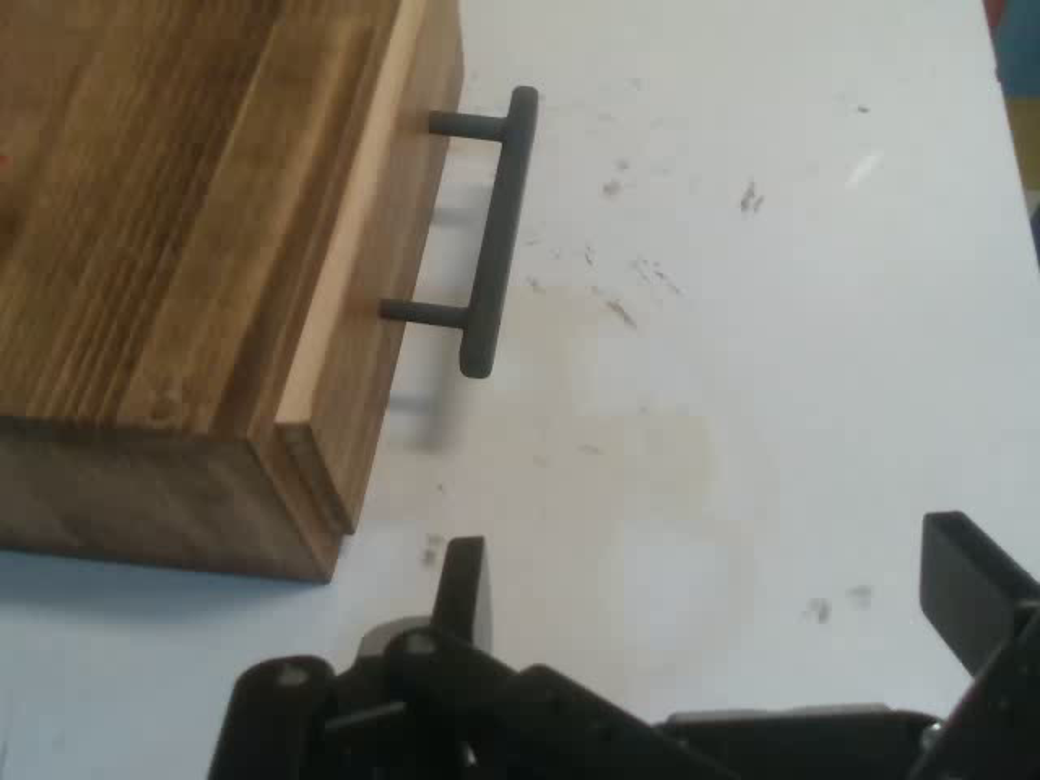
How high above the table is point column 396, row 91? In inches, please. 4.7
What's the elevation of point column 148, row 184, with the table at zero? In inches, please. 5.3
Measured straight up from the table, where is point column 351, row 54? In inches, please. 5.3
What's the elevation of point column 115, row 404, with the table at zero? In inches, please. 5.3
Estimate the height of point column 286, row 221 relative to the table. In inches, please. 5.2
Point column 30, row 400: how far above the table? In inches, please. 5.3
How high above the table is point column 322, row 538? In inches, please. 1.1
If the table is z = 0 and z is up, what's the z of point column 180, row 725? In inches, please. 0.0
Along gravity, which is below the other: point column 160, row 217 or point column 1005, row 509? point column 1005, row 509
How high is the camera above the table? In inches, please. 16.9
